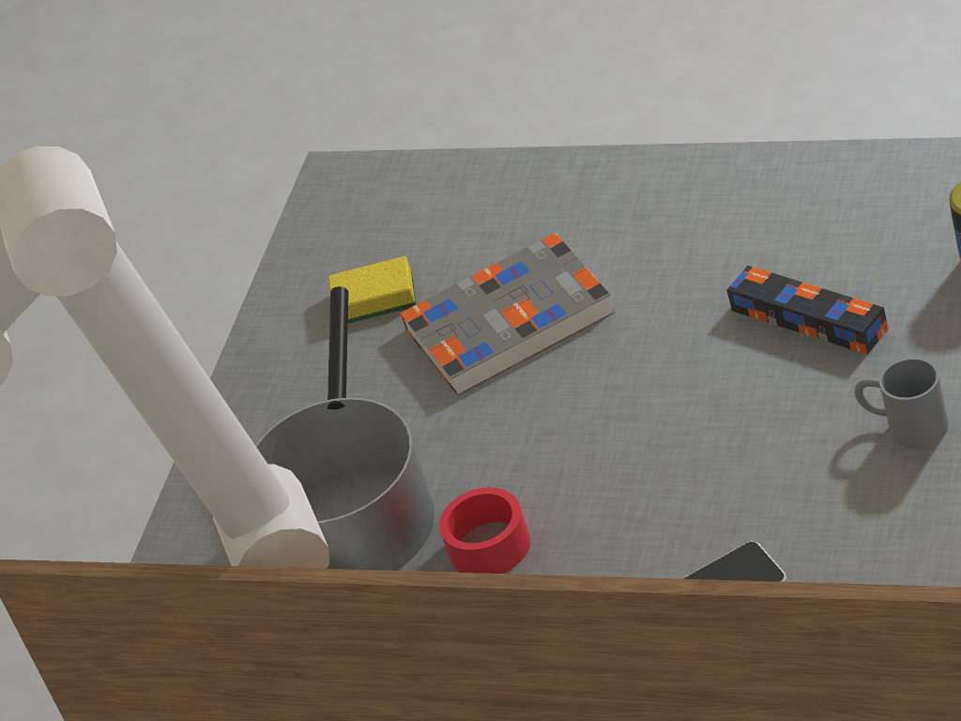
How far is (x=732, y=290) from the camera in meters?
3.637

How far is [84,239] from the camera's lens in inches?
114.93

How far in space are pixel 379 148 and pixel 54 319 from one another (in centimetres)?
65.1

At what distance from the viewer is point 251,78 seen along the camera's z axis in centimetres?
565.5

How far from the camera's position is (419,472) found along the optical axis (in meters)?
3.486

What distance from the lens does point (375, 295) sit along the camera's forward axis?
12.467 feet

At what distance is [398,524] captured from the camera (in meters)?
3.453

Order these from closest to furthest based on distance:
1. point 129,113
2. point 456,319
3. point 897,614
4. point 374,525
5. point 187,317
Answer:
point 897,614 < point 374,525 < point 456,319 < point 187,317 < point 129,113

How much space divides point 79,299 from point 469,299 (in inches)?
33.70

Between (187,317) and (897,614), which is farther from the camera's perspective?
(187,317)

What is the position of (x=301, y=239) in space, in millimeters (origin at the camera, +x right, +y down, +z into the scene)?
(-234, -158, 3967)

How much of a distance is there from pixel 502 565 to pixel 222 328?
1.802 m

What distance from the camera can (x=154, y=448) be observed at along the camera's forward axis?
4.973 meters

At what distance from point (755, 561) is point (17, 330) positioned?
224.6 centimetres

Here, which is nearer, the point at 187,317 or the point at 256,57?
the point at 187,317

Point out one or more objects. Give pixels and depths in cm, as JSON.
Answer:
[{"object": "mug", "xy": [909, 402], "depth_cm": 337.6}, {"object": "box", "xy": [808, 309], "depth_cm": 358.0}]

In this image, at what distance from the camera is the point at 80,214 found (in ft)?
9.514

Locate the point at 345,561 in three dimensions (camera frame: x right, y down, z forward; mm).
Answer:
(-153, 229, 3453)
